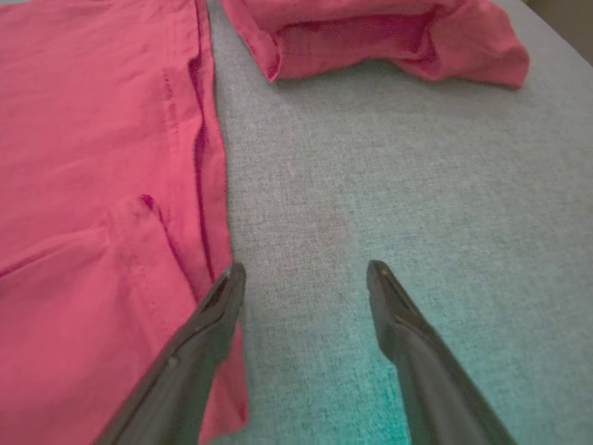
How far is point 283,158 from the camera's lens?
13.6cm

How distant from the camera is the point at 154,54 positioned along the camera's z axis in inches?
6.54

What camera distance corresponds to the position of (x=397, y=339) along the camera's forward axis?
75 millimetres

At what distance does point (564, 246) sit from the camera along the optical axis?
0.12 meters

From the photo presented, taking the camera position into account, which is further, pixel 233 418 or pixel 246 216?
pixel 246 216

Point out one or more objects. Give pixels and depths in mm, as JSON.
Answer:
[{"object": "red shirt", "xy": [47, 154], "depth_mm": 131}, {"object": "green light", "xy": [362, 383], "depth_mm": 96}, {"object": "bare grey cushion", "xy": [461, 204], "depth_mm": 130}]

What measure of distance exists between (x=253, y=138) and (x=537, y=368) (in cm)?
14.3

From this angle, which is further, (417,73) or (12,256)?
(417,73)

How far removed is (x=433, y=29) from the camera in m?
0.14

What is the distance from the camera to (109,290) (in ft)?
0.33

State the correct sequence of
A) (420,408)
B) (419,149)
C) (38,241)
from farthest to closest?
(419,149)
(38,241)
(420,408)

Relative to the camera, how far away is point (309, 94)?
0.513 feet

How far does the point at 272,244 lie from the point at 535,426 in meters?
0.11

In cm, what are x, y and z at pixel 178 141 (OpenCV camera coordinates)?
(-5.1, -3.5, 13.5)

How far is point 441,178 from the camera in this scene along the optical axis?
136 millimetres

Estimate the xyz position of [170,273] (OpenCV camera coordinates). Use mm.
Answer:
(-41, 17, 98)

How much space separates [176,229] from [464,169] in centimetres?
12.6

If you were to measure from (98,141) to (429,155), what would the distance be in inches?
5.82
